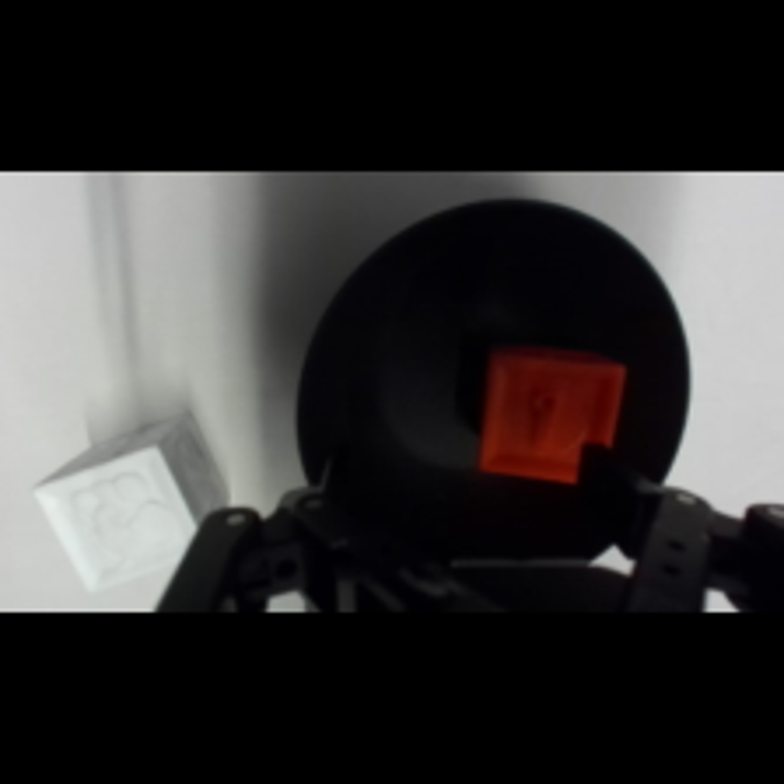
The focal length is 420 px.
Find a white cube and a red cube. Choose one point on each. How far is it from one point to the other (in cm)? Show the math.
White cube: at (131, 505), depth ≈ 18.0 cm
Red cube: at (551, 414), depth ≈ 19.5 cm
Gap across the image ≈ 18.9 cm
Depth gap = 19.5 - 18.0 = 1.5 cm
Total distance = √(gap across the image² + depth gap²) = √(18.9² + 1.5²) = 19.0 cm
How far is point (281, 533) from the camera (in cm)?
10.2
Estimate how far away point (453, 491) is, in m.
0.239
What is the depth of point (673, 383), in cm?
19.1
